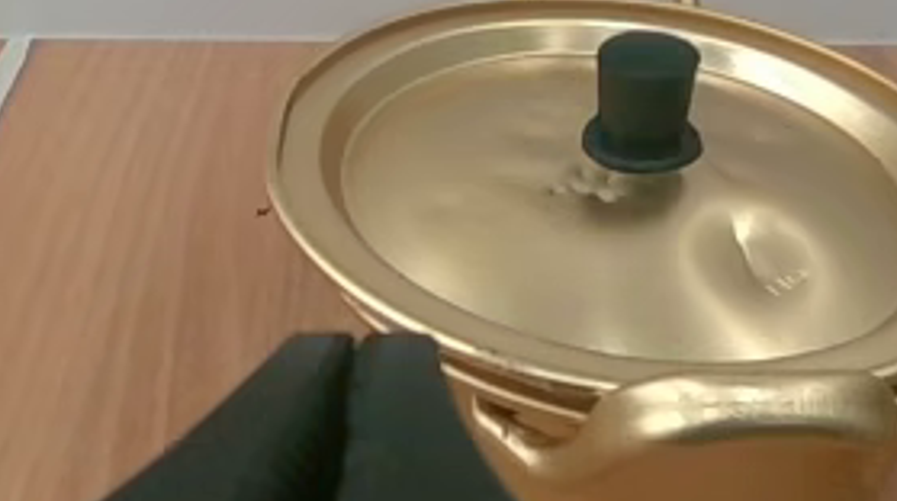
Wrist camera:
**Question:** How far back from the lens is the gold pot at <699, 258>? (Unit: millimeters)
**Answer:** 260 millimeters.

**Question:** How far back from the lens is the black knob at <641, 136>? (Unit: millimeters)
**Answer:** 282 millimeters.

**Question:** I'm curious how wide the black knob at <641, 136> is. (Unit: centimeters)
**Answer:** 2.0 centimeters.

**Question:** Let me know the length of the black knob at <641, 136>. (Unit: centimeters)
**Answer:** 3.2 centimeters.

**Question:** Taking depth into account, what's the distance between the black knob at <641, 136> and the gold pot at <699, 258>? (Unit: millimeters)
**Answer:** 35 millimeters.

